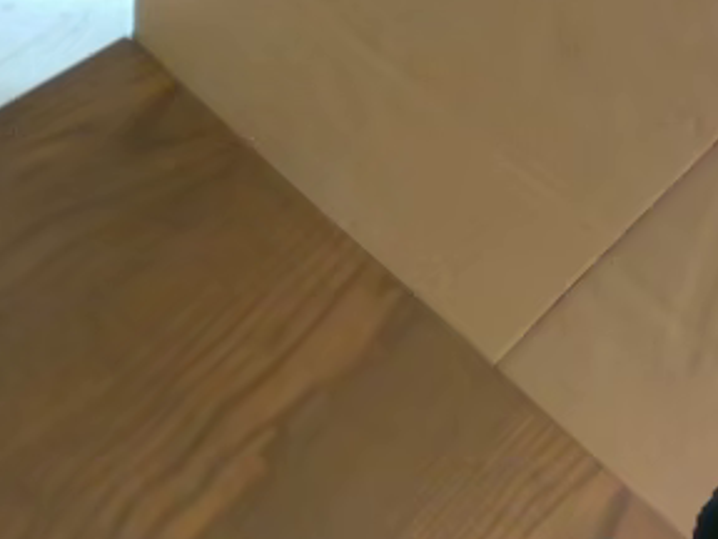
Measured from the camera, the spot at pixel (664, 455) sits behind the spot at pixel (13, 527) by 7cm.
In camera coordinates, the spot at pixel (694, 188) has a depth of 42cm.
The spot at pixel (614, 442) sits 58cm from the camera.
